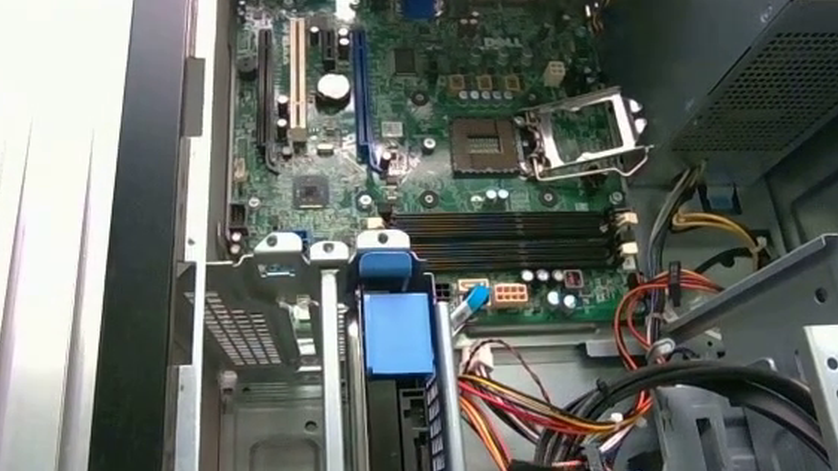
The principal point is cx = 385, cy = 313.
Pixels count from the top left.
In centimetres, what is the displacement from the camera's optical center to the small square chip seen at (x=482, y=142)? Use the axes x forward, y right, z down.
(37.7, 6.3, -11.0)
